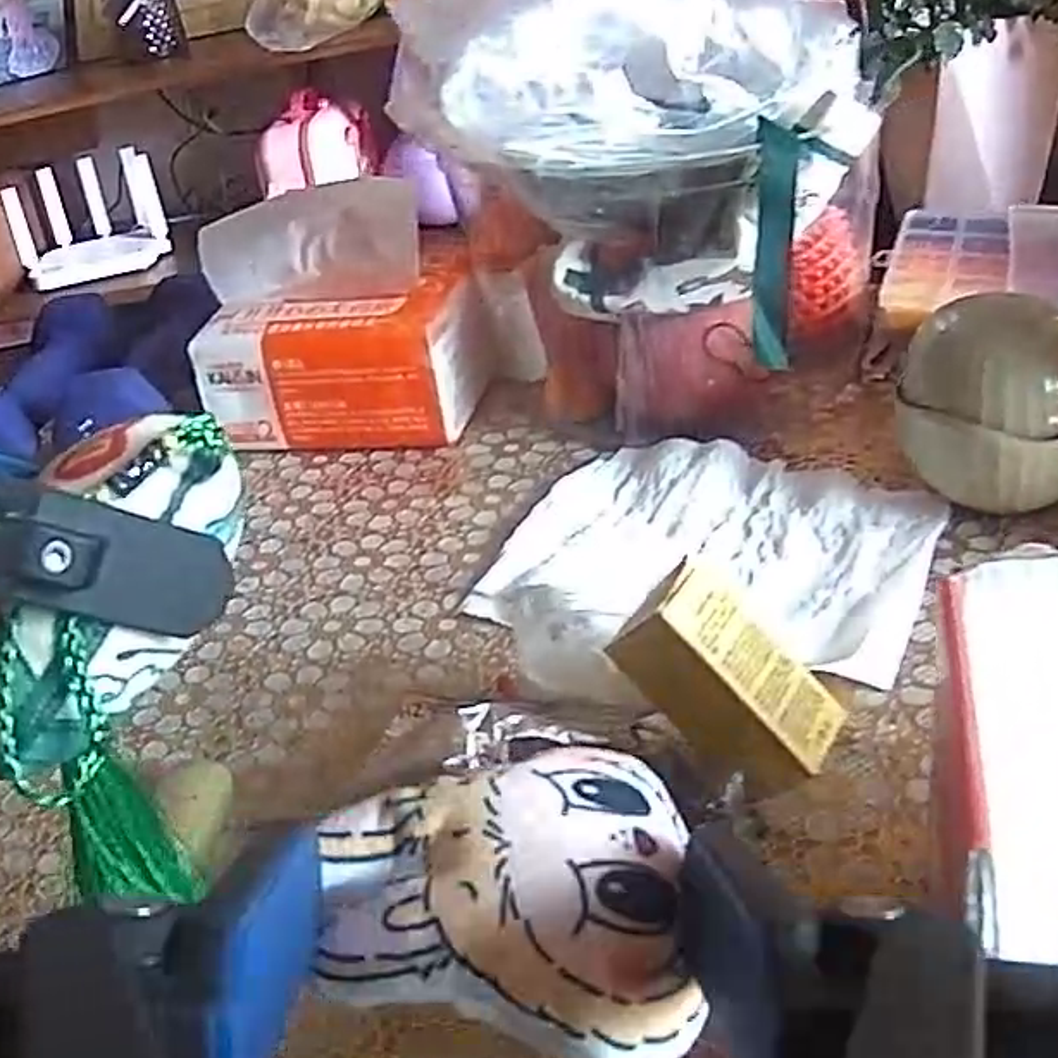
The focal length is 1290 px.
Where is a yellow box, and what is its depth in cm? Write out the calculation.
Position in the image: (752, 710)
Endpoints: (649, 600), (810, 775)
Size in the image = sqrt((810 - 649)^2 + (775 - 600)^2) = 238 px
Physical size: about 7.3 cm
Depth = focal length * physical size / size in the image = 1290 * 7.3 / 238 = 39.6 cm
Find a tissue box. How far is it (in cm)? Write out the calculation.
Position in the image: (292, 376)
Endpoints: (324, 300), (373, 449)
Size in the image = sqrt((373 - 324)^2 + (449 - 300)^2) = 157 px
Physical size: about 7.7 cm
Depth = focal length * physical size / size in the image = 1290 * 7.7 / 157 = 63.3 cm
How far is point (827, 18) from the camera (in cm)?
54.8
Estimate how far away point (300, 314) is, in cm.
61.9
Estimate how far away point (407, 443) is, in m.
0.63
